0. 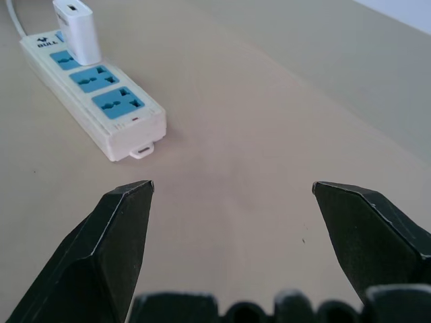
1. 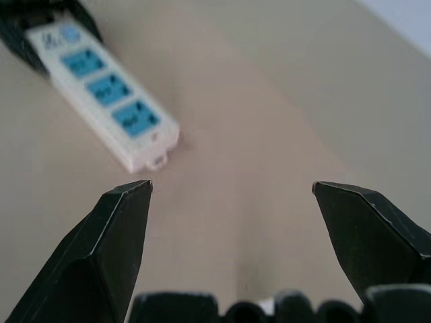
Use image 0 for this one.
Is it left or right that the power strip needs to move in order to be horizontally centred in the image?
right

